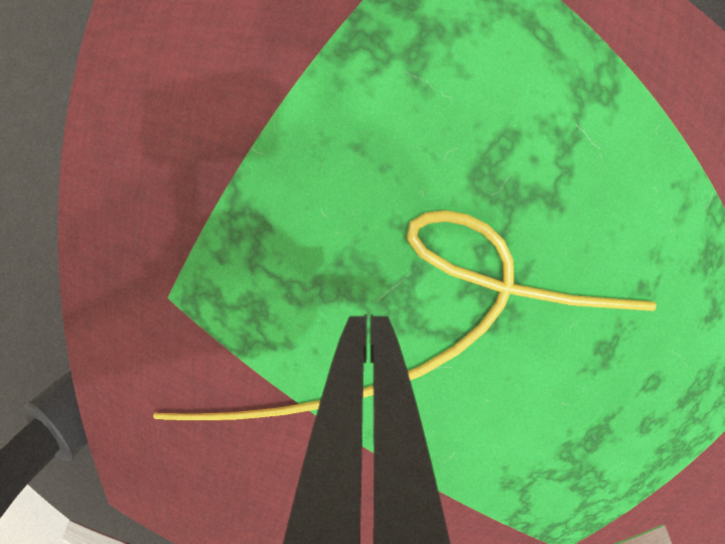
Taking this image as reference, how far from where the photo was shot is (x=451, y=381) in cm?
20.2

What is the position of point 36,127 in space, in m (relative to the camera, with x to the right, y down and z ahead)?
(-1.449, -0.643, 1.077)

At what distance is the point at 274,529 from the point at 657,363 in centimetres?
35.9

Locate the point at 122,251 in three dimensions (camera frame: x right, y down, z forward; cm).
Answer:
(-16.4, -1.4, 21.3)

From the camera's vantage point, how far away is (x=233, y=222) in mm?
190

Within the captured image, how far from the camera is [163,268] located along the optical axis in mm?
211

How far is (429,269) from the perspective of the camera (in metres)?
0.183

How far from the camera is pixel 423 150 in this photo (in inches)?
6.48

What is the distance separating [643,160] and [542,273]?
0.279 feet

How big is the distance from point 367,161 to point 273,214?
56mm

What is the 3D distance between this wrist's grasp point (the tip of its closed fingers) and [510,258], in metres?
0.090

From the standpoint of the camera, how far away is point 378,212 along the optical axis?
177 mm

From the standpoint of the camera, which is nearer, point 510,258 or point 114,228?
point 510,258

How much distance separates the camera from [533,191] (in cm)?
16.2

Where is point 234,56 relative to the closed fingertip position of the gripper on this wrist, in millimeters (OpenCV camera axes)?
(-70, -131, 44)

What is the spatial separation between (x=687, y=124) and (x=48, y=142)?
186.2 centimetres

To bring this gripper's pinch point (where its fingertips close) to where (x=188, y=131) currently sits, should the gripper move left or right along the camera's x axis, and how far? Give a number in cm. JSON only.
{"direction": "left", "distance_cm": 10.0}

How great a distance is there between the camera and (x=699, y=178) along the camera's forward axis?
0.461 feet

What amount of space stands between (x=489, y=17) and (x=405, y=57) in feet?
0.155

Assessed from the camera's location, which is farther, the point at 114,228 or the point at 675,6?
the point at 114,228

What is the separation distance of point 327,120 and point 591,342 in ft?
0.621

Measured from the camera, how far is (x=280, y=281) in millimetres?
198

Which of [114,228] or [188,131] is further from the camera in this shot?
[114,228]

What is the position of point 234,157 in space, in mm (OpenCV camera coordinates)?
(-69, -61, 182)
